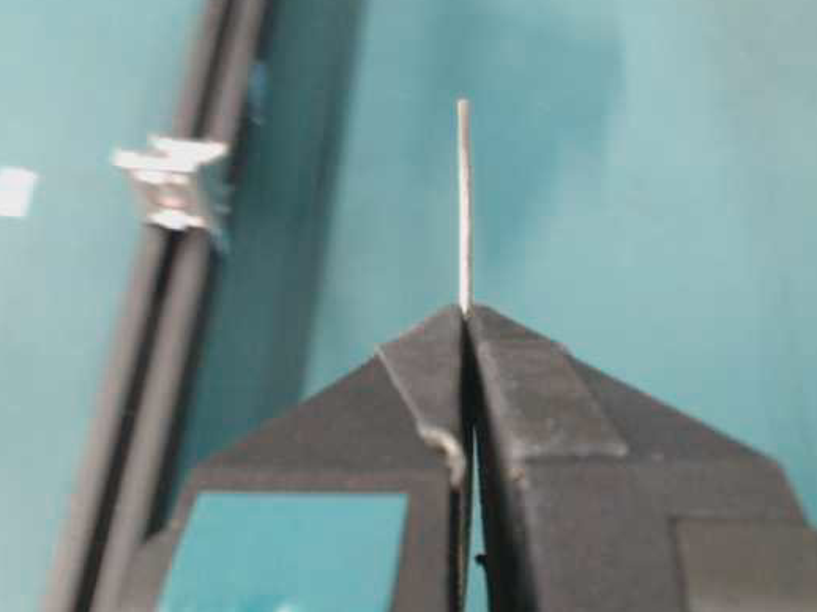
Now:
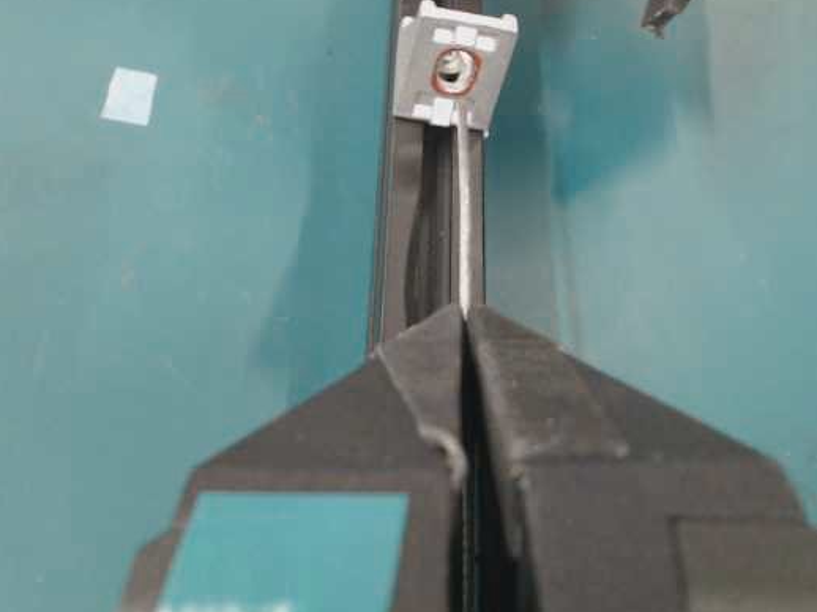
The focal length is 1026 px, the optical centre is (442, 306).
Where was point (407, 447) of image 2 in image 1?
on the gripper
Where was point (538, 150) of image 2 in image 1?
[319, 231]
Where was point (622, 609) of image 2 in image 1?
on the gripper
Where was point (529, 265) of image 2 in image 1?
[289, 337]
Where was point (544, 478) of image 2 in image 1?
on the gripper
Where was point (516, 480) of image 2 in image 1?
on the gripper
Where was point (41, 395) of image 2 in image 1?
out of view
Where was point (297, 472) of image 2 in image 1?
on the gripper
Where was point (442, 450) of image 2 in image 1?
on the gripper
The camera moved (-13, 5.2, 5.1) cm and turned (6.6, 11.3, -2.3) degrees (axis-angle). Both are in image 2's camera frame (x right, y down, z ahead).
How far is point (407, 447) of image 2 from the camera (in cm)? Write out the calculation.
Same point in image 1: it moves with the camera, so can't triangulate
Estimated depth ≈ 9.7 cm
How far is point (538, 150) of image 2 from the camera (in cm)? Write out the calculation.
Same point in image 1: (319, 231)
Lens distortion: small
Corrected for the turn = (319, 231) rotated by (-6.6, -11.3, 2.3) degrees = (107, 340)
Parallax in x = 107 − 538 = -431 px
Pixels from centre = 107 − 442 = -335 px
Depth = (focal length × move right − pixels from centre × move ahead) / parallax = (1026 × (-13) − (-335) × 5.1) / (-431) = (-13338 − (-1708.5)) / (-431) = -11629.5 / (-431) = 27.0 cm
